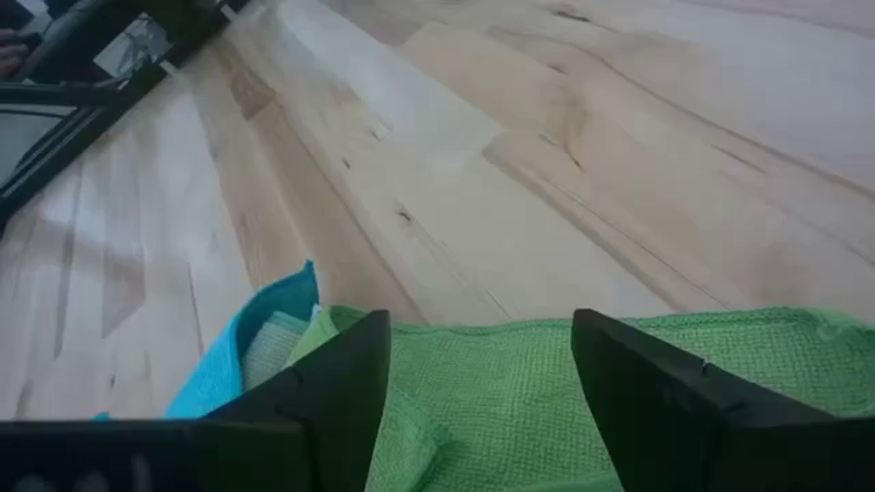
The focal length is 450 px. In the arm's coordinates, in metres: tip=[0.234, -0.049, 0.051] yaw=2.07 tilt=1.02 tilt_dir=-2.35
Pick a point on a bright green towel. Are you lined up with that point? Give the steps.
Bright green towel: at (487, 429)
Going straight down, the gripper lands at: (545, 389)
Offset right in the image ≈ -0.021 m
Offset up in the image ≈ -0.013 m
Image right, in the arm's axes = (cos(yaw), sin(yaw)) = (cos(2.07), sin(2.07)) = (-0.479, 0.878)
Image up, in the arm's axes = (-sin(yaw), cos(yaw)) = (-0.878, -0.479)
Move = offset right × image right + offset up × image up = -0.021 × (-0.479, 0.878) + (-0.013) × (-0.878, -0.479) = (0.021, -0.012) m
New position = tip + move = (0.234, -0.049) + (0.021, -0.012) = (0.255, -0.061) m
Length of the move = √(0.021² + (-0.012)²) = 0.024 m
Lined up (within 0.02 m)? 0.024 ≥ 0.02, so no
